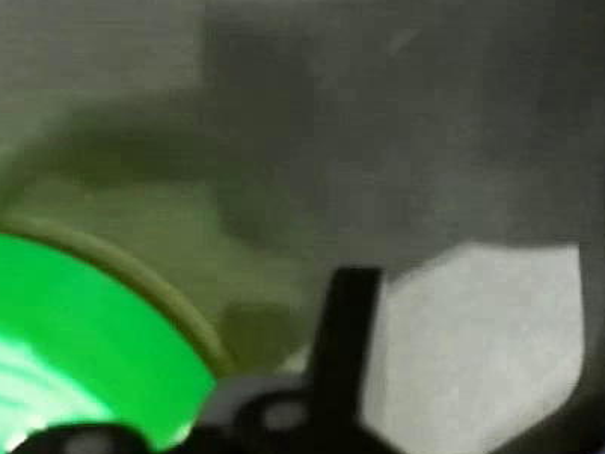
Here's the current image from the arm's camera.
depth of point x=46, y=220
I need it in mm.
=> 203 mm.
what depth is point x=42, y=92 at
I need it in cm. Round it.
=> 19 cm.
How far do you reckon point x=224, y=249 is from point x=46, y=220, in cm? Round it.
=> 3 cm.
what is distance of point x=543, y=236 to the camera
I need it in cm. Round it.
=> 18 cm.
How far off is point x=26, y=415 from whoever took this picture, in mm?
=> 213 mm.
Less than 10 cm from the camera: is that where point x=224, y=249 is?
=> No.
